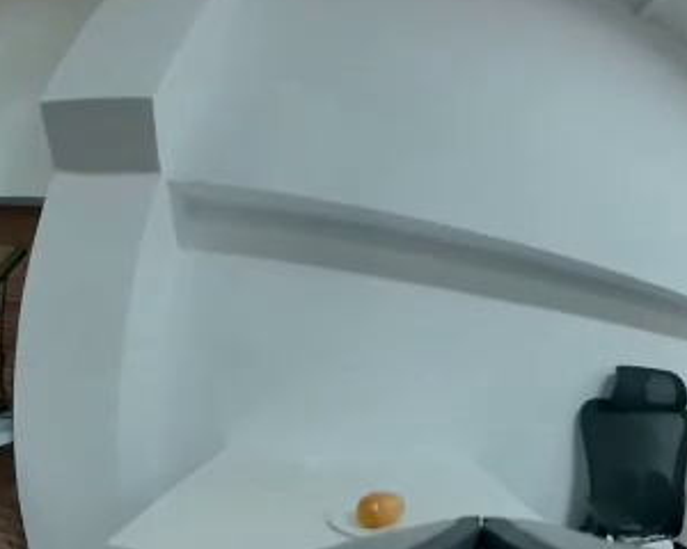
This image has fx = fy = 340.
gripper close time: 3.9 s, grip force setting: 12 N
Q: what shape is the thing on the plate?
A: It's roundish, a bit like an oval.
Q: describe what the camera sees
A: A tilted wrist-camera view of a white room corner with a white table holding an orange-brown item on a white plate, a dark office chair at the right, and part of the gripper at the bottom edge.
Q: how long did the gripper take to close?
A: 3.9 s
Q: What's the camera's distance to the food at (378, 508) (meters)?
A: ~0.542 metres
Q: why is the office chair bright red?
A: The chair isn't red, it's black or very dark.
